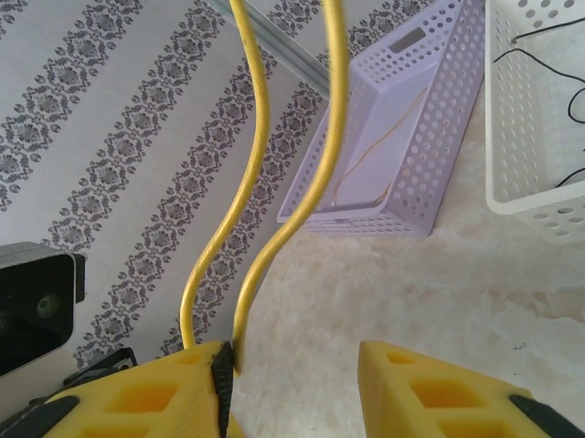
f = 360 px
What is the depth gap between the gripper fingertips and the white basket at column 535, row 145, along the approach direction only?

25.5 cm forward.

sideways move needed to align with the white basket at column 535, row 145?

That's 22.3 cm to the right.

